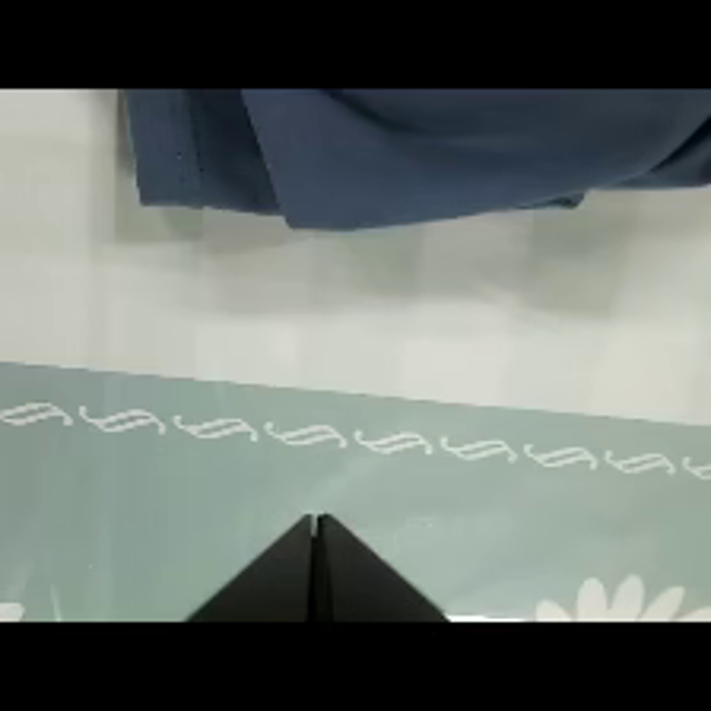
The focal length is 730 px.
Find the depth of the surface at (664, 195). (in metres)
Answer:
0.287 m
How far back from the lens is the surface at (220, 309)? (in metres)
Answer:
0.280 m
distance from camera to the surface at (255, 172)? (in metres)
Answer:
0.262 m
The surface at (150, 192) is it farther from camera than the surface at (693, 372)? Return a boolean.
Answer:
False
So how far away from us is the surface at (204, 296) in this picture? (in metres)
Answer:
0.277 m
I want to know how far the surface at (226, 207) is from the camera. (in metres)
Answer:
0.265 m
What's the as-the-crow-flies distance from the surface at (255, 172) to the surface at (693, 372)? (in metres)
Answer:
0.204 m
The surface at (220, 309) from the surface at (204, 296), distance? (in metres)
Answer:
0.008 m
